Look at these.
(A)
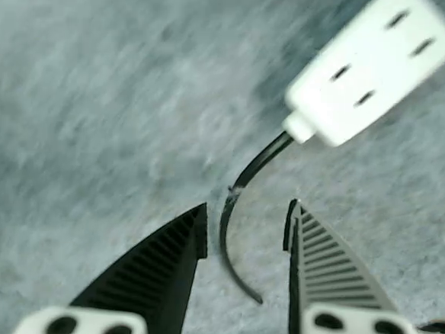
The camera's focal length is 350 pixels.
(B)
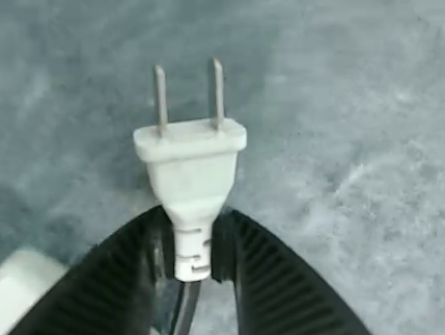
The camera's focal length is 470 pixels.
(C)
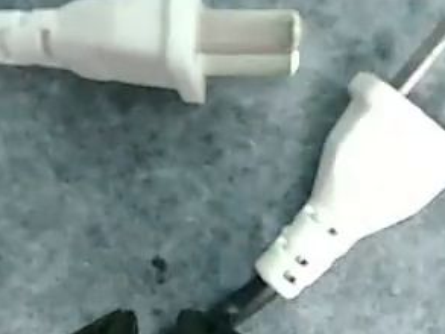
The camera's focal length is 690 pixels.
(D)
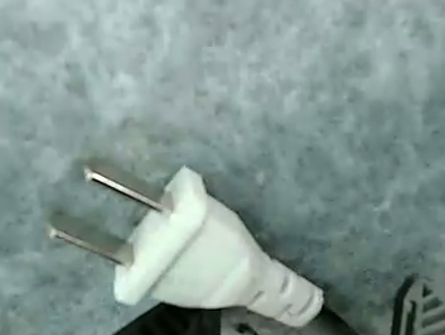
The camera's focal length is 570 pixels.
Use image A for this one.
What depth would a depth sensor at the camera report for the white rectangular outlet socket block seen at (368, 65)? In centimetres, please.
11.6 cm
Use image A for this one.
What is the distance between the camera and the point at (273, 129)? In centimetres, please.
13.9 cm
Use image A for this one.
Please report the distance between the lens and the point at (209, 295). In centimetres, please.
19.4 cm
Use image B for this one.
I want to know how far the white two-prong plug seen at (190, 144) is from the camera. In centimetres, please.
11.2 cm
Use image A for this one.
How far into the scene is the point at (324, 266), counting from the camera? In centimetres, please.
9.4 cm
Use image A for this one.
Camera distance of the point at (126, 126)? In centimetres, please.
13.5 cm
